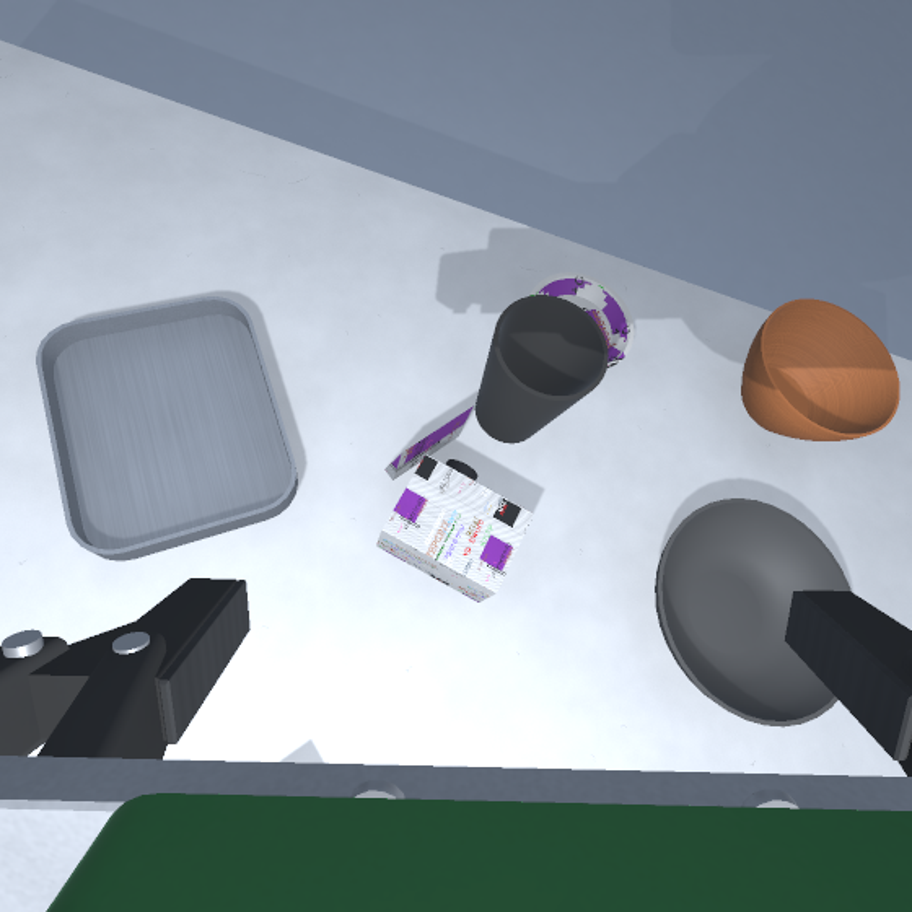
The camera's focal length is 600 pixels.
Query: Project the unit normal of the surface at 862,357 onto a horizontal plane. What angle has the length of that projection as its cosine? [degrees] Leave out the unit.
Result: 17
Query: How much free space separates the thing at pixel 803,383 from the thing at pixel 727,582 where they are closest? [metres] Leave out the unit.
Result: 0.06
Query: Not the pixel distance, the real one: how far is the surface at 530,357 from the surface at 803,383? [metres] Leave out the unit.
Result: 0.26
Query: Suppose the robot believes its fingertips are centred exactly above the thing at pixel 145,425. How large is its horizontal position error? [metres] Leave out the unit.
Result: 0.21
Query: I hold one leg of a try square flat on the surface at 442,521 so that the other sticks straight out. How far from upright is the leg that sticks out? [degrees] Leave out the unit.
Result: 0
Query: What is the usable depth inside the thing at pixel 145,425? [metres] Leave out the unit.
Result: 0.02
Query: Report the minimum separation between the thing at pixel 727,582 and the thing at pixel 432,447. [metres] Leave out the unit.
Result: 0.16
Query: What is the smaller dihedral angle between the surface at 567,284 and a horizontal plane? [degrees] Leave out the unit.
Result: 47
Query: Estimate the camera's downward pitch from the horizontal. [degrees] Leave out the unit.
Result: 67
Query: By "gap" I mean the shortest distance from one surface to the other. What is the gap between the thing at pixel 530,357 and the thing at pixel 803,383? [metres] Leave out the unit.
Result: 0.14
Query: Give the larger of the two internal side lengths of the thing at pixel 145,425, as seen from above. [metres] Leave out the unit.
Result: 0.15
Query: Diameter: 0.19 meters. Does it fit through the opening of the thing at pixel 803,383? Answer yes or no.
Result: no
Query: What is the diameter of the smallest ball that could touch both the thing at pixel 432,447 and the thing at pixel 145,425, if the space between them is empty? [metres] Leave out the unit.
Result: 0.06
